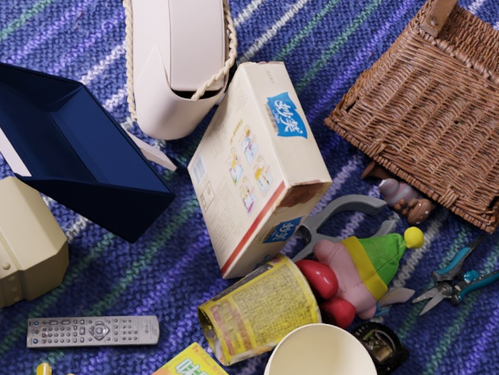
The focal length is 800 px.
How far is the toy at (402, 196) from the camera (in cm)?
100.8
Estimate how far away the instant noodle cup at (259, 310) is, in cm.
85.5
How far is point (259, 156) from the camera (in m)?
0.847
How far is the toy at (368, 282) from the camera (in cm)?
90.2
